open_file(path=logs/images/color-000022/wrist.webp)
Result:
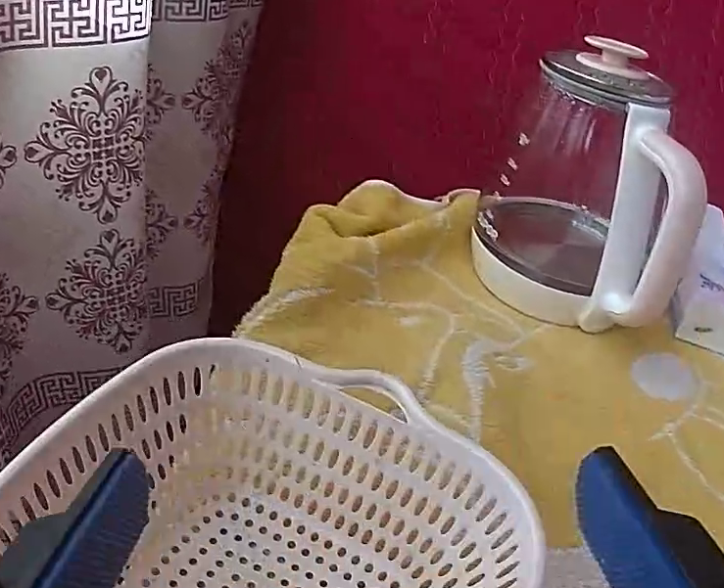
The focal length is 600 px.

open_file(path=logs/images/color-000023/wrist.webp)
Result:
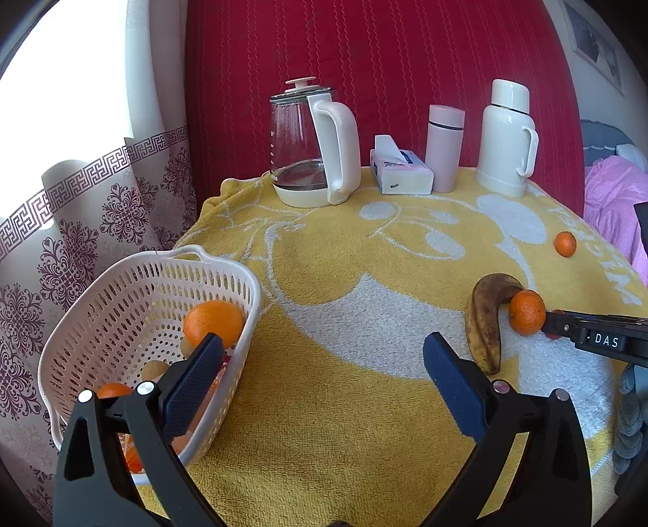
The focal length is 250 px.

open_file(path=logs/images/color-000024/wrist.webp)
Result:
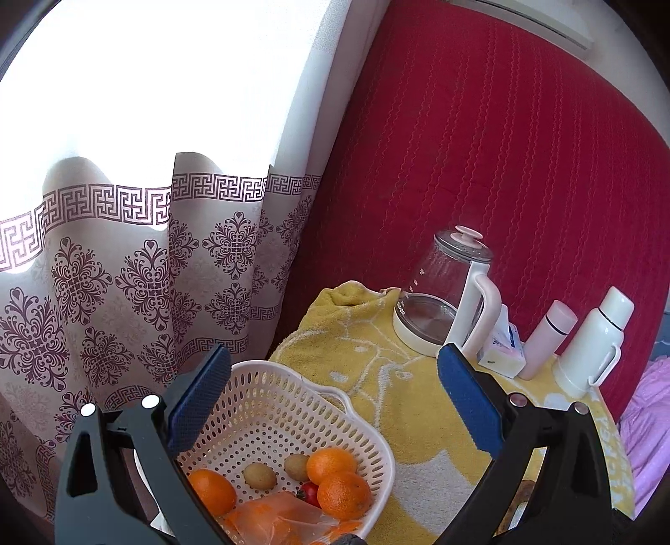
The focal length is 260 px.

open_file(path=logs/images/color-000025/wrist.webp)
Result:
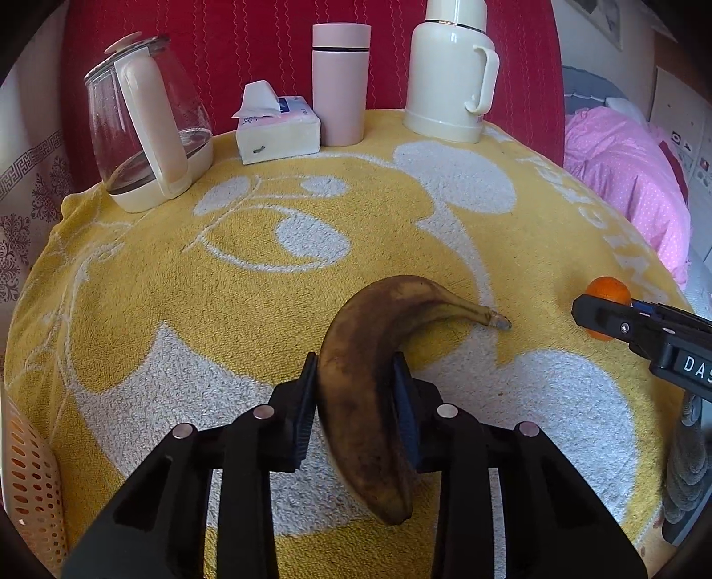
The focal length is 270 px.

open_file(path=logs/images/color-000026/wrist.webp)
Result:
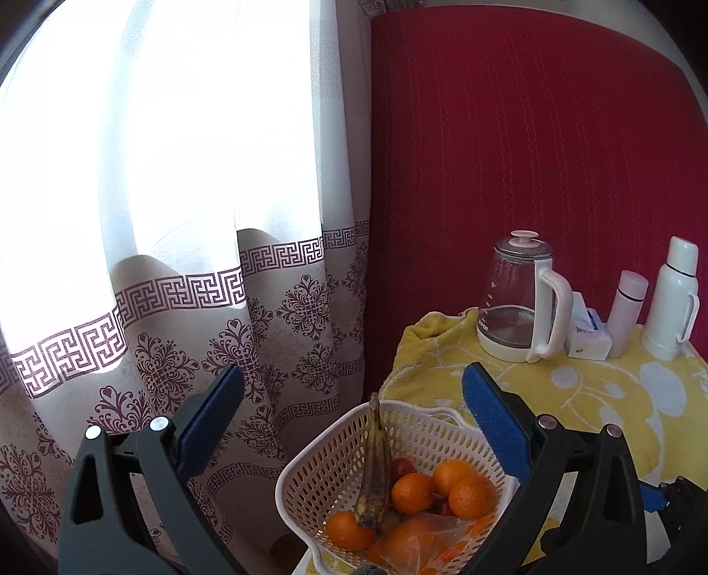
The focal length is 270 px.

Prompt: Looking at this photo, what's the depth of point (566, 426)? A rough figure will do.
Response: Roughly 24 cm from the viewpoint.

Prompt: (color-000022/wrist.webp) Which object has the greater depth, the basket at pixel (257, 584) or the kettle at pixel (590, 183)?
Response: I think the kettle.

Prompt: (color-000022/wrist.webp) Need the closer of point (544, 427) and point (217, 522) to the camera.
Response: point (217, 522)

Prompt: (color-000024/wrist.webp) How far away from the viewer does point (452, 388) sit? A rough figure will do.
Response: 9 cm from the camera.

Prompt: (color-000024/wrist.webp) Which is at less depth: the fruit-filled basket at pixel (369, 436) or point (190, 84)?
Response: The nearer one is the fruit-filled basket at pixel (369, 436).

